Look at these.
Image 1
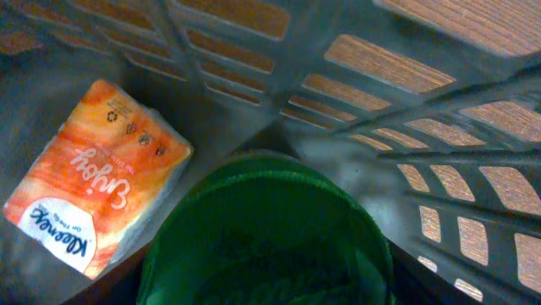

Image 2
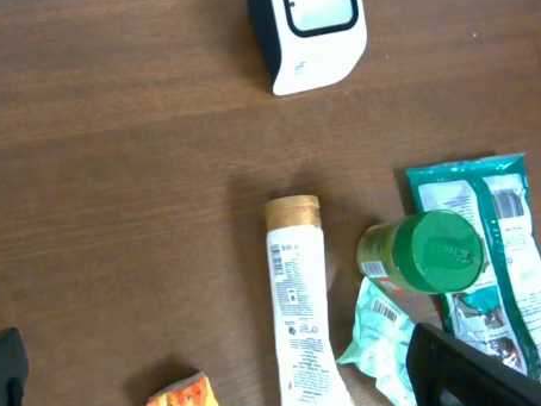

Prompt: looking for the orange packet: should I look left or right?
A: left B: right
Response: A

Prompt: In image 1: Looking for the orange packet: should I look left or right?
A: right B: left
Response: B

